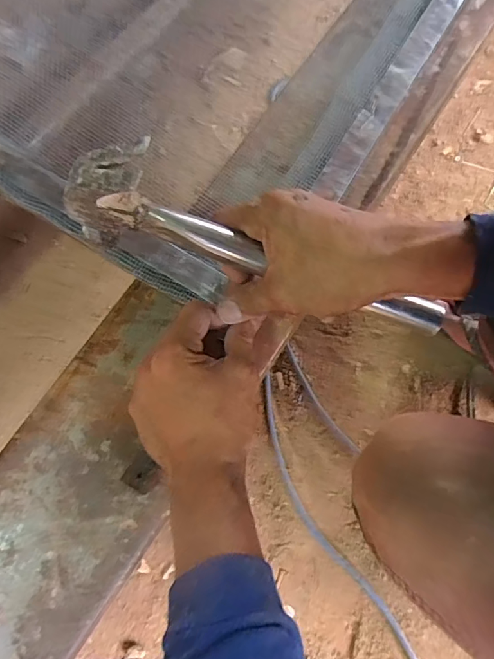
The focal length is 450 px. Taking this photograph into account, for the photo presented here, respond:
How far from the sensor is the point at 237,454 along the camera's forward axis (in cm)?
31.1

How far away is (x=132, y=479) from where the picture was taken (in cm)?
36.1

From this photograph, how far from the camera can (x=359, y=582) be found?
2.051ft

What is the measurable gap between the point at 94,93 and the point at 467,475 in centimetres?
74.9

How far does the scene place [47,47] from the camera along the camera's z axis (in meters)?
1.015

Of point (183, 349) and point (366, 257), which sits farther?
point (183, 349)

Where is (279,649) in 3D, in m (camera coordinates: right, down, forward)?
(0.016, 0.162, 0.227)

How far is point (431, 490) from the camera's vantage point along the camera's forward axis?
1.129 ft

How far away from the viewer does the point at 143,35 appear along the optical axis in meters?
0.764

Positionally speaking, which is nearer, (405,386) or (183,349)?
(183,349)

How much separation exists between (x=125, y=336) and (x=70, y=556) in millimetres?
188

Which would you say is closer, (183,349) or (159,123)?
(183,349)

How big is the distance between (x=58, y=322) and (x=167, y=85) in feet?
1.851

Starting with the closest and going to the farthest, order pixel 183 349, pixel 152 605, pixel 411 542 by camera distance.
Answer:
pixel 183 349 < pixel 411 542 < pixel 152 605

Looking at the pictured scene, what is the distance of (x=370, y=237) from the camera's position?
27.4cm

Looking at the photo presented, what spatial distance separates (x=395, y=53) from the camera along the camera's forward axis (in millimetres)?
454

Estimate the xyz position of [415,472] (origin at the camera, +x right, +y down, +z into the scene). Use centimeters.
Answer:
(13.3, 11.2, 35.3)

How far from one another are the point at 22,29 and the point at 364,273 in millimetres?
1168

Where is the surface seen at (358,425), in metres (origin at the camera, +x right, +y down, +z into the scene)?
(0.173, 0.149, 0.697)

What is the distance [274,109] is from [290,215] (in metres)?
0.238

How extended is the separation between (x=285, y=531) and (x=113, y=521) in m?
0.356

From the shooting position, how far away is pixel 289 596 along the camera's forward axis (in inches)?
25.11

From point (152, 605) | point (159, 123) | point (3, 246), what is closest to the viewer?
point (152, 605)
